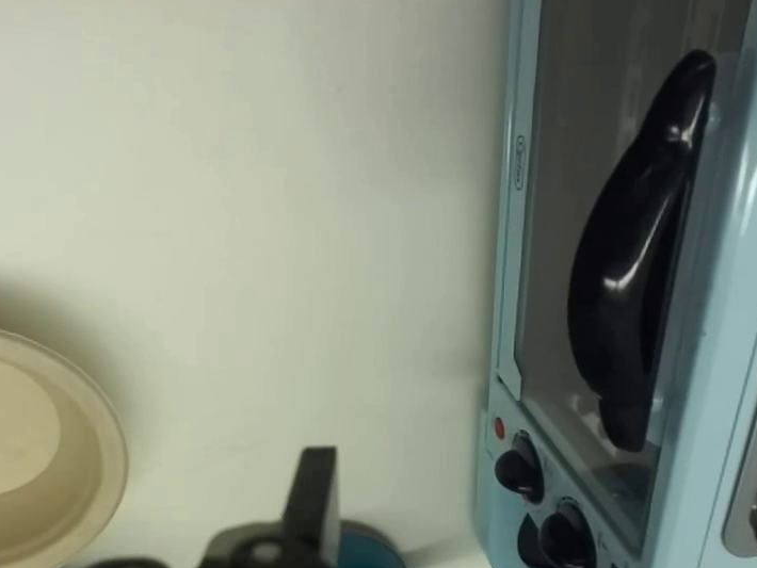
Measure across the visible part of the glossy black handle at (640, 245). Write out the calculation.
Physical size ≈ 2.9 cm
Opposite edges: (583, 235), (677, 253)
Size in the image = sqrt((677 - 583)^2 + (253 - 235)^2) = 96 px
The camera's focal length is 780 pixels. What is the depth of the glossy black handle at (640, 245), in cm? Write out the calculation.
Distance = focal length * physical size / size in the image = 780 * 2.9 / 96 = 23.6 cm
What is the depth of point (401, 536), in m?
0.535
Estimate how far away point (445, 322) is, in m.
0.453
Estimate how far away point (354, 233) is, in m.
0.408
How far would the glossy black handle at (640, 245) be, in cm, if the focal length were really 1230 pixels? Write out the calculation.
Distance = focal length * physical size / size in the image = 1230 * 2.9 / 96 = 37.2 cm
